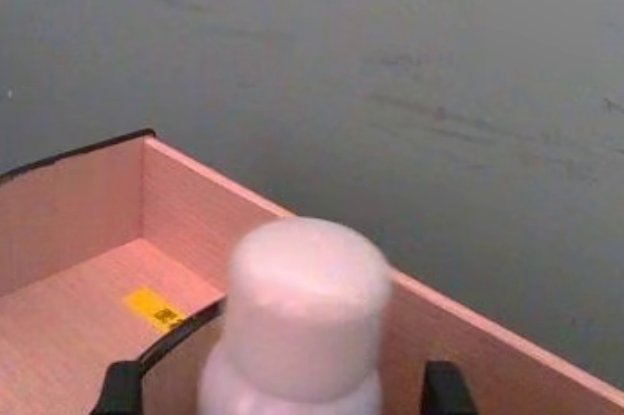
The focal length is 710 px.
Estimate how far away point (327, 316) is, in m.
0.14
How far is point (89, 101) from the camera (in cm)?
46.0
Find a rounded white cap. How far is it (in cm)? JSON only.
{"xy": [309, 293], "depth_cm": 14.2}
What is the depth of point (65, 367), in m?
0.27
